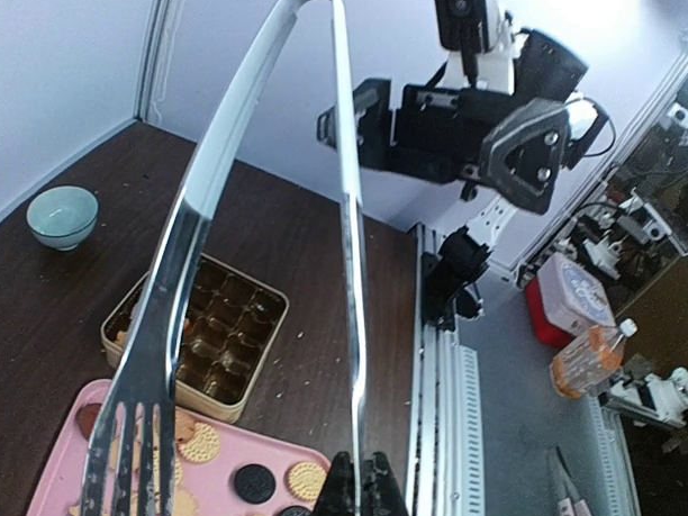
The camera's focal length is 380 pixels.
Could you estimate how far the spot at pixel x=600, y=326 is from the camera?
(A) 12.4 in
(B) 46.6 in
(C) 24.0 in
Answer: C
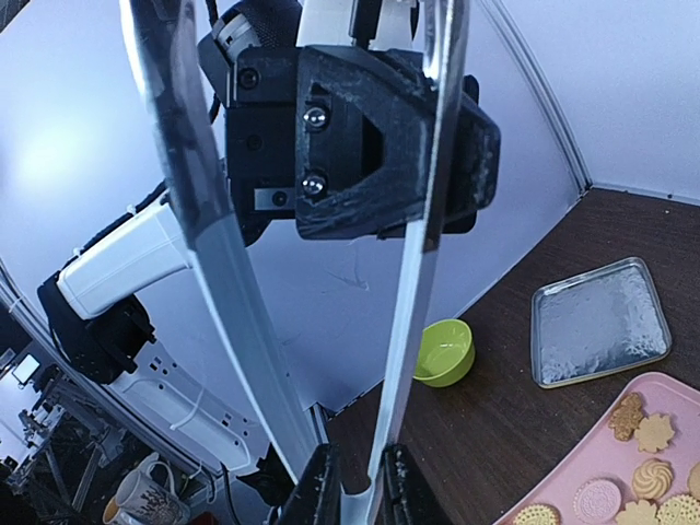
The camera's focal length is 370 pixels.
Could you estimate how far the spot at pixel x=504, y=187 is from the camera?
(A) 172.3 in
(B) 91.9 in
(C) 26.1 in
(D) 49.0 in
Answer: C
